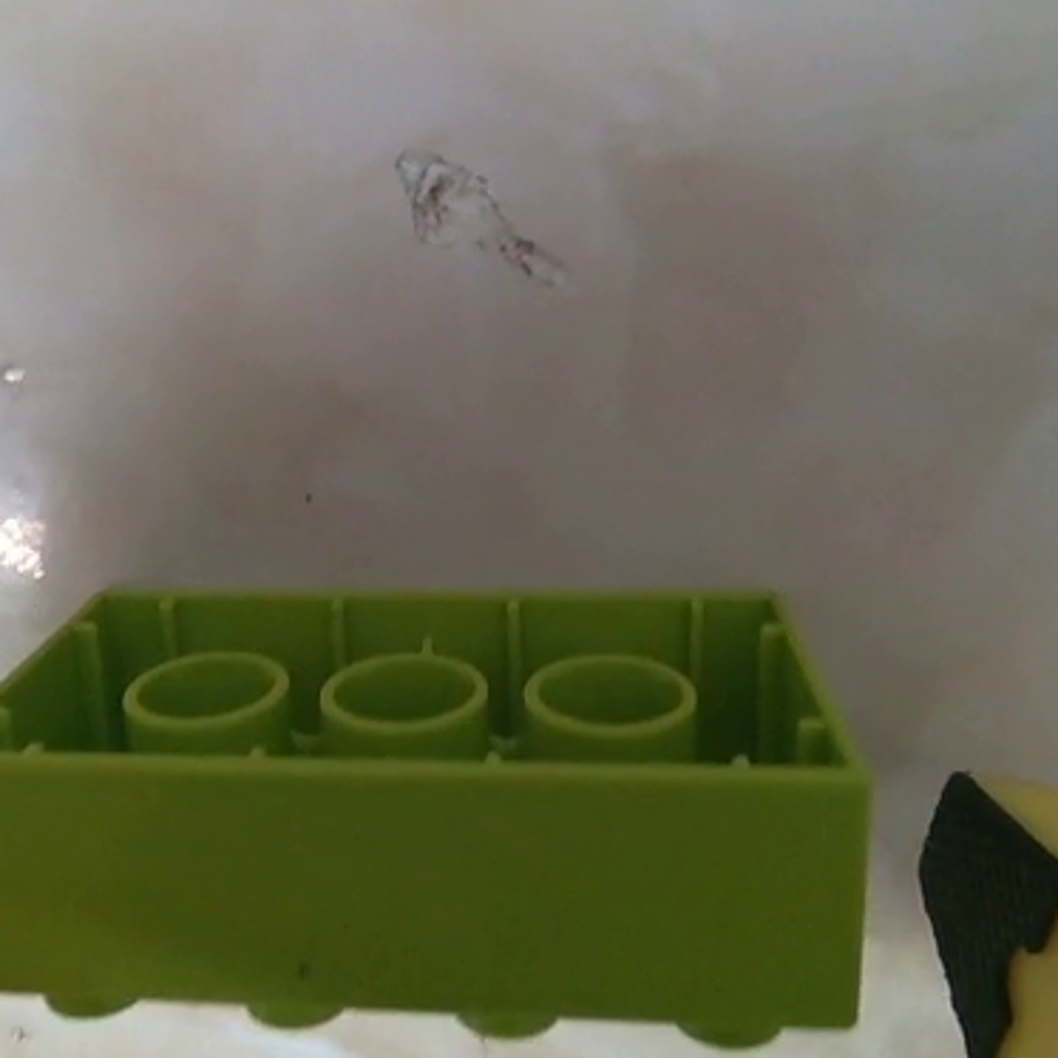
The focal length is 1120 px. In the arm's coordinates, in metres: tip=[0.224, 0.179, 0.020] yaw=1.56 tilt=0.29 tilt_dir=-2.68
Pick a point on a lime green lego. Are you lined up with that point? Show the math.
Lime green lego: pixel (514, 815)
Going straight down, the gripper lands at: (450, 836)
Gap right in the picture ~ 0.007 m
Gap up in the picture ~ 0.014 m
Picture right, in the arm's axes = (cos(yaw), sin(yaw)) = (cos(1.56), sin(1.56)) = (0.011, 1.000)
Picture up, in the arm's axes = (-sin(yaw), cos(yaw)) = (-1.000, 0.011)
Move = gap right * picture right + gap up * picture up = 0.007 * (0.011, 1.000) + 0.014 * (-1.000, 0.011) = (-0.014, 0.007) m
Target = tip + move = (0.224, 0.179) + (-0.014, 0.007) = (0.210, 0.186) m
Distance to move = sqrt((-0.014)**2 + 0.007**2) = 0.016 m
Lined up (within 0.02 m)? 0.016 < 0.02, so yes
